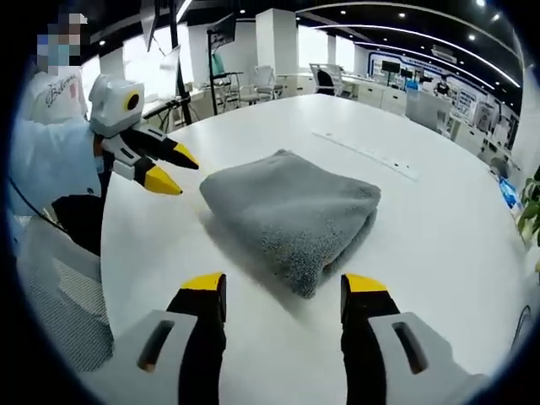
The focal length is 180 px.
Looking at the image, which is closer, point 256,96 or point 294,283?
point 294,283

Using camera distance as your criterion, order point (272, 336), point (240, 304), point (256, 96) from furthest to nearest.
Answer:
point (256, 96) > point (240, 304) > point (272, 336)

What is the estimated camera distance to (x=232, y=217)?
187 millimetres

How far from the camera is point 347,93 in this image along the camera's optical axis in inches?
95.92

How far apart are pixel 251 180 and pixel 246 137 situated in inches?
10.91

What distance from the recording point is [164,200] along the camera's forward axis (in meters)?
0.28

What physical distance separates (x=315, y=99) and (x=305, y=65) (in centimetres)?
498.2

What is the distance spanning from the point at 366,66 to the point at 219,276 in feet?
25.98

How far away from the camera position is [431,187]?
0.27 meters

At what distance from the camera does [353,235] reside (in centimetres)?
17.2

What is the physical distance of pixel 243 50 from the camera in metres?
3.43

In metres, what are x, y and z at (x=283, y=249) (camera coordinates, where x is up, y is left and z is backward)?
(-0.046, -0.004, -0.152)

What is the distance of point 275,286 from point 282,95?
13.740ft

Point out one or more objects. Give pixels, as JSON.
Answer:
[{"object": "white table", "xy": [439, 228]}]

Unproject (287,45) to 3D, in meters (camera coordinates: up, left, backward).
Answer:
(3.731, -0.215, -3.201)

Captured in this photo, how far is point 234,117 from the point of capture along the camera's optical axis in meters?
0.62

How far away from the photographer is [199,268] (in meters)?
0.18

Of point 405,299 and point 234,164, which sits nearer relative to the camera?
point 405,299
